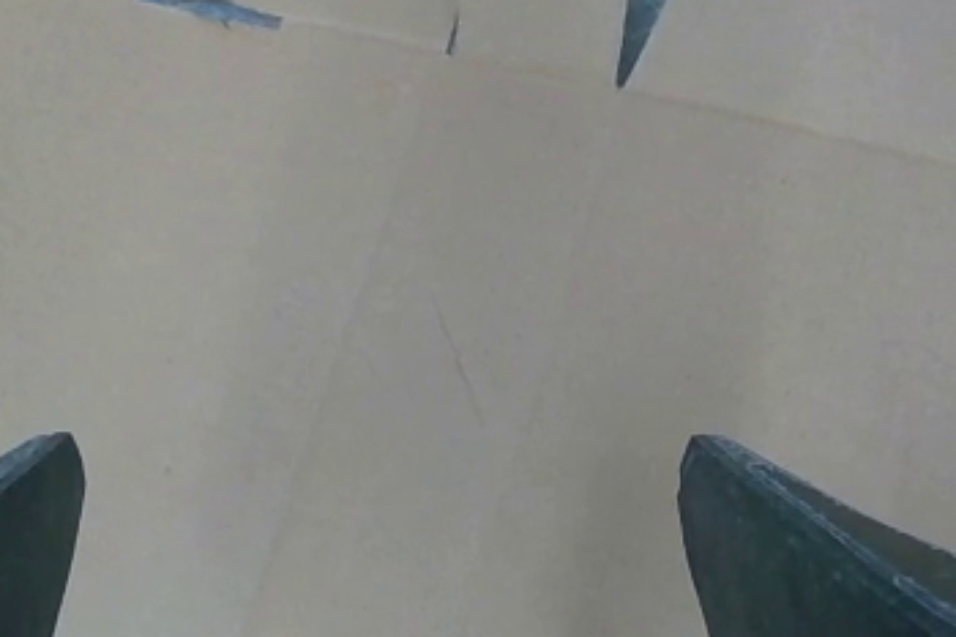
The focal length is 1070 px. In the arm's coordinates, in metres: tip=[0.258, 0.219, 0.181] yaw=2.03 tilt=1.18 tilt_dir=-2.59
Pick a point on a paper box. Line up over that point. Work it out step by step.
Paper box: at (206, 132)
Spot straight below the gripper: (507, 558)
Offset right in the image ≈ -0.096 m
Offset up in the image ≈ 0.142 m
Image right, in the arm's axes = (cos(yaw), sin(yaw)) = (cos(2.03), sin(2.03)) = (-0.443, 0.896)
Image up, in the arm's axes = (-sin(yaw), cos(yaw)) = (-0.896, -0.443)
Move = offset right × image right + offset up × image up = -0.096 × (-0.443, 0.896) + 0.142 × (-0.896, -0.443) = (-0.085, -0.149) m
Goal = tip + move = (0.258, 0.219) + (-0.085, -0.149) = (0.173, 0.070) m
Length of the move = √((-0.085)² + (-0.149)²) = 0.172 m
Lined up before the move (within 0.02 m)? 0.172 ≥ 0.02, so no
